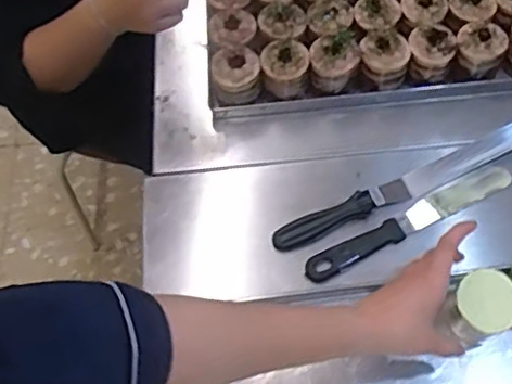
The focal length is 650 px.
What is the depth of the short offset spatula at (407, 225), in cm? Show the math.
Opposite edges: (304, 276), (507, 169)
Physical span: about 25.1 cm
Apparent span = sqrt((507 - 304)^2 + (276 - 169)^2) = 229 px
Distance = focal length * physical span / apparent span = 650 * 25.1 / 229 = 71.2 cm
